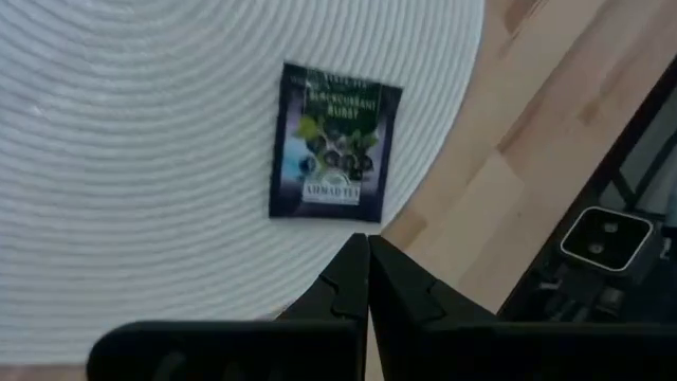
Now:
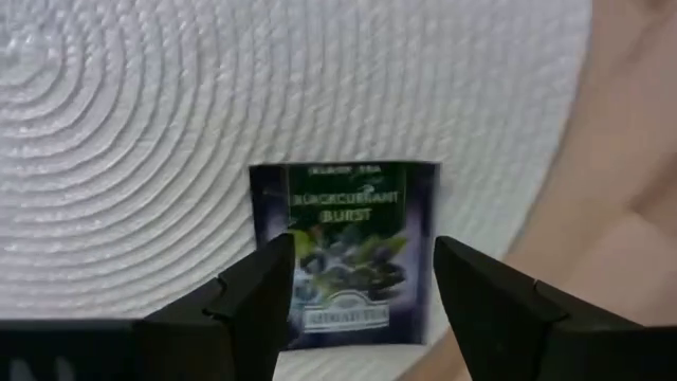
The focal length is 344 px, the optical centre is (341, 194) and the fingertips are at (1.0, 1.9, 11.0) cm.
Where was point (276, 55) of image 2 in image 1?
out of view
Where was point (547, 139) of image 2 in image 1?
[460, 86]
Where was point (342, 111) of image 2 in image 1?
[347, 38]
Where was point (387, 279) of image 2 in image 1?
[362, 166]
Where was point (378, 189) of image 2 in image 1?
[363, 97]
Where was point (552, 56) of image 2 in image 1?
[467, 24]
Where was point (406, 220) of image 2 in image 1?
[378, 125]
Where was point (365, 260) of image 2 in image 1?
[350, 149]
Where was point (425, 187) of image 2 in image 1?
[392, 105]
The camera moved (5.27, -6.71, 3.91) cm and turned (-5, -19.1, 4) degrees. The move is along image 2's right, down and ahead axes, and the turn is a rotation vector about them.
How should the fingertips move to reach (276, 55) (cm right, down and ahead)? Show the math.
In image 1: out of view, so can't triangulate
Depth by eye ≈ 11.2 cm
Right of the camera = (x - centre x) * depth / focal length = (276 - 341) * 11.2 / 344 = -2.1 cm
Down from the camera = (y - centre y) * depth / focal length = (55 - 194) * 11.2 / 344 = -4.5 cm
Offset = (right, down, depth) - fingertips = (-2.1, -4.5, 11.2) - (1.0, 1.9, 11.0) = (-3.1, -6.4, 0.2) cm
Would the fingertips close on that exact spot? no
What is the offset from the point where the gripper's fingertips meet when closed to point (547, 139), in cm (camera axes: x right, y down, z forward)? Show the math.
In image 1: (460, 86)
Lens distortion: small
With the camera's turn undone = (460, 86) rotated by (5, 19.1, -4) degrees = (608, 11)
Shift in y = 11 - 139 = -128 px
Pixels from centre = 11 - 194 = -183 px
Depth = (focal length * move down - pixels from centre * move ahead) / shift = (344 * (-6.71) - (-183) * 3.91) / (-128) = (-2308.24 - (-715.53)) / (-128) = -1592.71 / (-128) = 12.4 cm
Right of the camera = (x - centre x) * depth / focal length = (547 - 341) * 12.4 / 344 = 7.4 cm
Down from the camera = (y - centre y) * depth / focal length = (139 - 194) * 12.4 / 344 = -2.0 cm
Offset = (right, down, depth) - fingertips = (7.4, -2.0, 12.4) - (1.0, 1.9, 11.0) = (6.4, -3.9, 1.4) cm
Would the fingertips close on that exact spot? no
